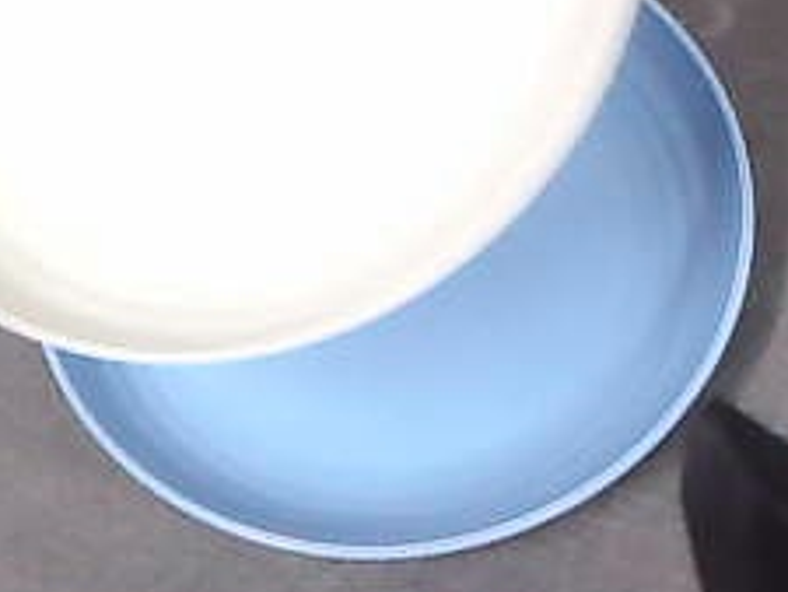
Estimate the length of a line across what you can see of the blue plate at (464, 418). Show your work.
Real size ≈ 17.2 cm
Edges: (179, 506), (746, 172)
Size in the image = √((746 − 179)² + (506 − 172)²) = 658 px
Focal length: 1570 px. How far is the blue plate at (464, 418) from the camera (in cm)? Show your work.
Depth = focal length × real size / size in the image = 1570 × 17.2 / 658 = 41.0 cm
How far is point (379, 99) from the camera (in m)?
0.356
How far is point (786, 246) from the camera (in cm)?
43.3
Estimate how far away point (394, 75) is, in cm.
35.6
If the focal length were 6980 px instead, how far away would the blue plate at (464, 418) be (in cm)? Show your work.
Depth = focal length × real size / size in the image = 6980 × 17.2 / 658 = 182.5 cm
